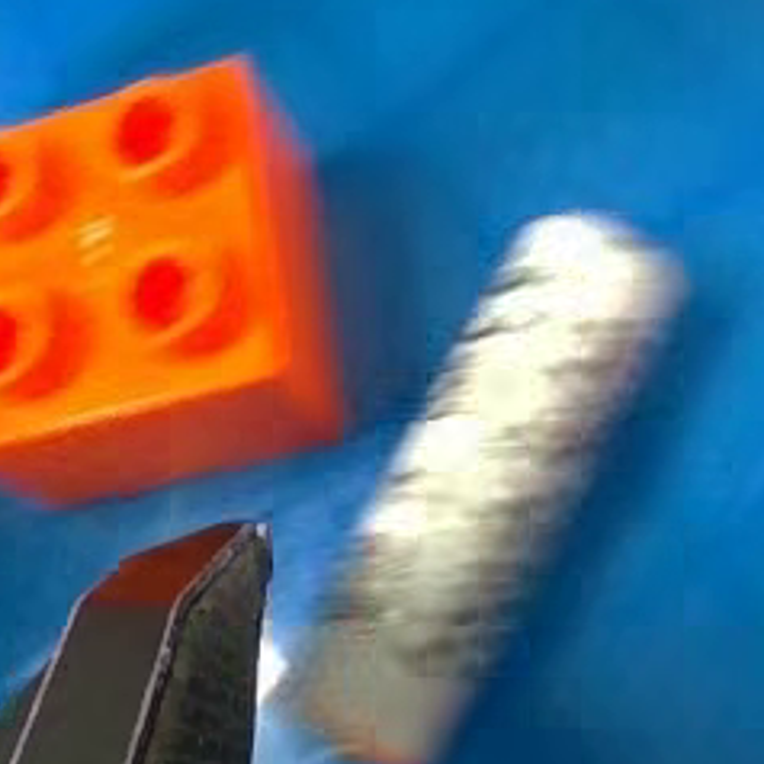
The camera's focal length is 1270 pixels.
<question>Pushing it away from the image centre, which direction does the long orange block near x=130, y=264 go: left or right?</question>
<answer>left</answer>
<question>Mirror this picture across its horizontal midline: is the long orange block near x=130, y=264 now right or left of centre?</question>
<answer>left</answer>
<question>A graduated filter darkens the photo progressively toward its bottom edge. Which of the battery near x=486, y=479 or the long orange block near x=130, y=264 gets darkened more?</question>
<answer>the battery</answer>
